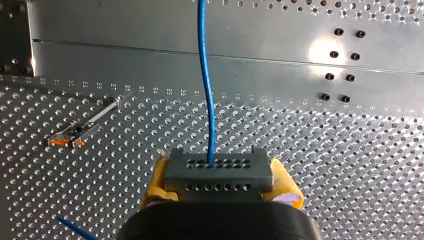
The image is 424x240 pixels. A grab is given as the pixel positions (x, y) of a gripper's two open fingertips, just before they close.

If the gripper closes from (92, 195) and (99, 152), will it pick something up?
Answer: No

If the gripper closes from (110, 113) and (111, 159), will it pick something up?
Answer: No

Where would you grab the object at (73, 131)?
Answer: [[72, 109], [75, 157]]

